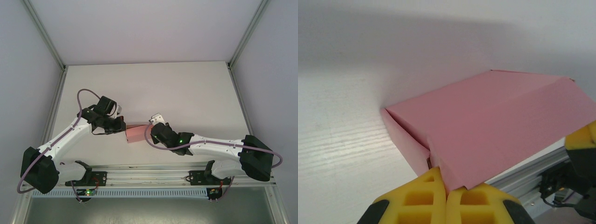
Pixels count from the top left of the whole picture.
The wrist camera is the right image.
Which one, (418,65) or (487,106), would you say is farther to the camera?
(418,65)

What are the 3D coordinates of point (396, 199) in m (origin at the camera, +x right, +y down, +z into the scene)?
(-0.017, 0.030, 0.063)

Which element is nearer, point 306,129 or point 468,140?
point 468,140

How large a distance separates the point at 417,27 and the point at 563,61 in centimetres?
30.9

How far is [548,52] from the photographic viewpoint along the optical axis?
1.034 ft

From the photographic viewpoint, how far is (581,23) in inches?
13.91

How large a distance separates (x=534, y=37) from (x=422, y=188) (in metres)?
0.301

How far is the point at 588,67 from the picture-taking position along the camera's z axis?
0.422m

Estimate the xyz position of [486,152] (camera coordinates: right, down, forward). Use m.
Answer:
(0.019, 0.018, 0.083)

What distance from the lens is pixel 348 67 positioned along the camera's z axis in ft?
0.517

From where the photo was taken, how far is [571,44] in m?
0.352

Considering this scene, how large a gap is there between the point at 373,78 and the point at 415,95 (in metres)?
0.047

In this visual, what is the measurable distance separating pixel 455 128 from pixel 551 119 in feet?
0.177

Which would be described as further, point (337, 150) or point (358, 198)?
point (358, 198)

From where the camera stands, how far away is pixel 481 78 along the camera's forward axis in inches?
8.26

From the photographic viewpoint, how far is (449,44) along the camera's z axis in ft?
0.679

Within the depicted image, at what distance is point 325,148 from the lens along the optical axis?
16.4 cm
